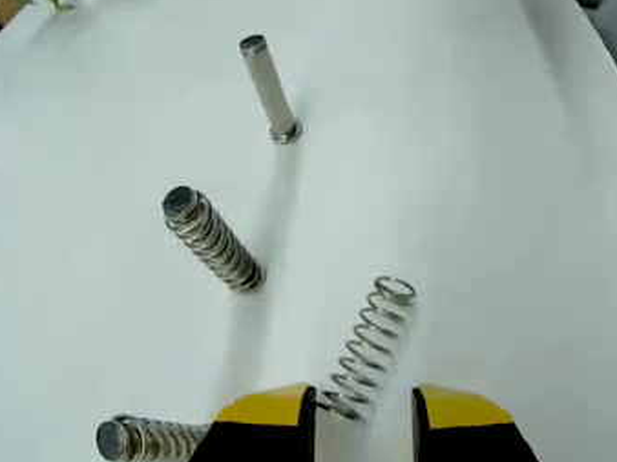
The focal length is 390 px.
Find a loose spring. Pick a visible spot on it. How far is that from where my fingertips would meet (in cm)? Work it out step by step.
Where the fingertips would meet: pixel (366, 405), depth ≈ 11.6 cm
Loose spring: pixel (367, 344), depth ≈ 13.7 cm
Ahead = object depth - fingertip depth = 13.7 - 11.6 = 2.1 cm
Right of the fingertips ≈ 0.1 cm
Down from the fingertips ≈ -1.5 cm
Distance = √(ahead² + right² + down²) = √(2.1² + 0.1² + (-1.5)²) = 2.6 cm
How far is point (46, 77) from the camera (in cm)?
30.9
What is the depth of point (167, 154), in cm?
20.2
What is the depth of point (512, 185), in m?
0.16
